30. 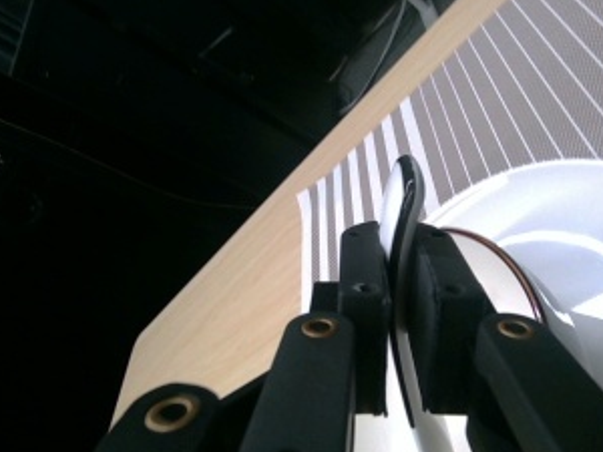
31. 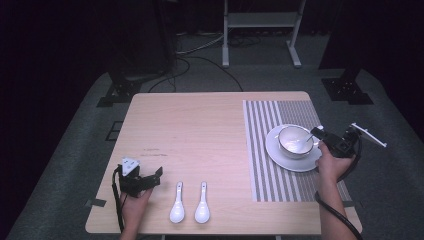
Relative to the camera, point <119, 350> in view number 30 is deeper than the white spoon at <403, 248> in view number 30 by 1258 millimetres.
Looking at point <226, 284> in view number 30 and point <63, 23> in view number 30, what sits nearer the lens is point <226, 284> in view number 30.
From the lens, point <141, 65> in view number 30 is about 1420 millimetres away.
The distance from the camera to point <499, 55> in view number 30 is 280 millimetres.
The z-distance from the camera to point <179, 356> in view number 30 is 564 millimetres.
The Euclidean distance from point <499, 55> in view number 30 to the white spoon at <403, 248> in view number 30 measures 249 millimetres.
